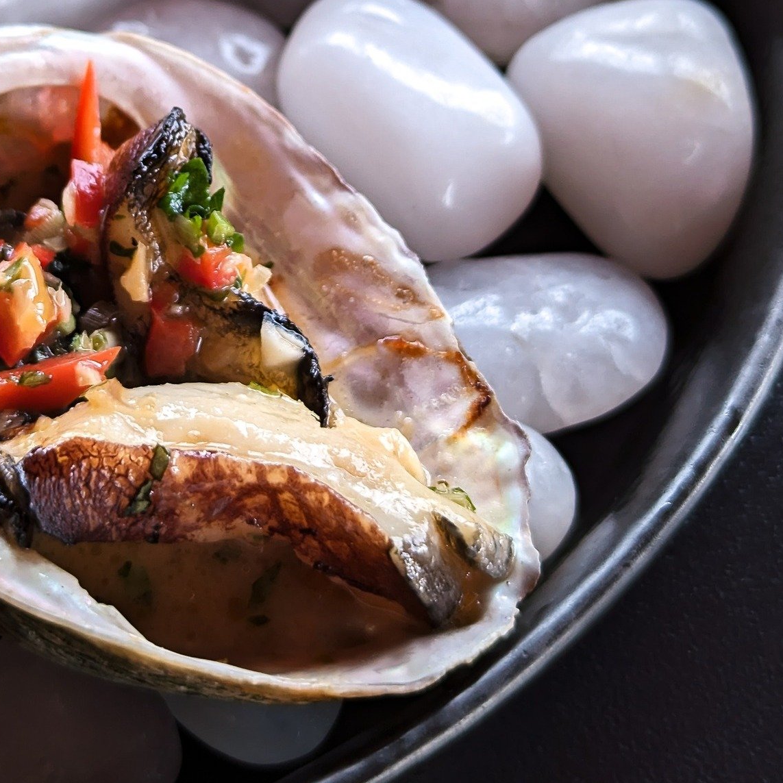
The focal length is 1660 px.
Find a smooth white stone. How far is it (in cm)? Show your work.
Pixel: (643, 126)
Endpoints: (612, 1), (683, 274)
Apparent size = √((683 − 612)² + (274 − 1)²) = 282 px
Actual size ≈ 3.5 cm
Depth = focal length × actual size ÷ apparent size = 1660 × 3.5 ÷ 282 = 20.6 cm
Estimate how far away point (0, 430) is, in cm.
16.3
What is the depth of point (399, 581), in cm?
16.1
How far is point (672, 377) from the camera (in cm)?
20.0
